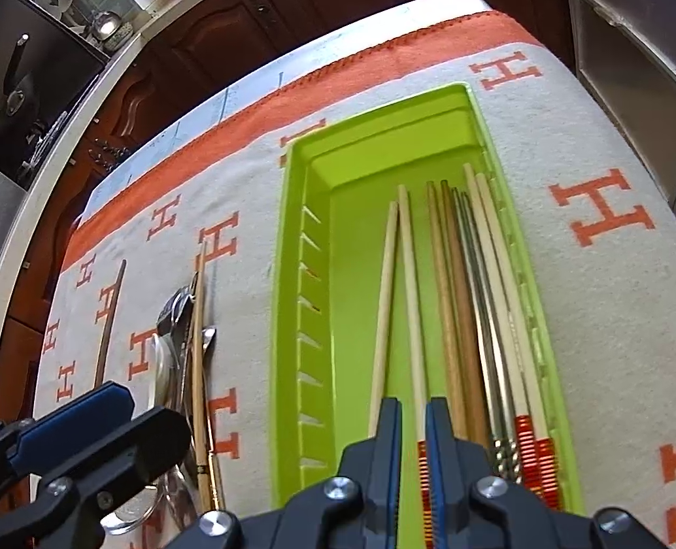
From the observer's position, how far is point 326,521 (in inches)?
2.66

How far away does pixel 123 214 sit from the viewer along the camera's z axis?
0.463 meters

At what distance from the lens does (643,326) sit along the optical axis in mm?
142

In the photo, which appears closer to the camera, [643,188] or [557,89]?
[643,188]

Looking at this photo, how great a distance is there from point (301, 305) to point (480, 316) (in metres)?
0.090

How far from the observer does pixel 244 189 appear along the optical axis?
0.336 metres

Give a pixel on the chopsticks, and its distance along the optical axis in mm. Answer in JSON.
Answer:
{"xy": [463, 312], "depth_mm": 185}

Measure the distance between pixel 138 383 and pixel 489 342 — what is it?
27.5cm

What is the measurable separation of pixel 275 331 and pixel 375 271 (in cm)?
7.2

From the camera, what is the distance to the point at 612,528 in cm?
5.2

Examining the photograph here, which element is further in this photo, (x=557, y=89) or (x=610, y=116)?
(x=610, y=116)

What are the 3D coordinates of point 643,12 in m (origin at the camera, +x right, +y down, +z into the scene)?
(0.499, -0.488, 0.435)

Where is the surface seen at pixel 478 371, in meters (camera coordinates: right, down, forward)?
(0.063, 0.044, 0.168)

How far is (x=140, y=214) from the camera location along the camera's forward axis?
0.431 meters

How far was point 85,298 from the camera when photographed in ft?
1.390

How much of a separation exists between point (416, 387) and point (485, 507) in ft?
0.376

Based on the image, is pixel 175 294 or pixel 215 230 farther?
pixel 215 230

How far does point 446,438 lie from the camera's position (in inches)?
3.69
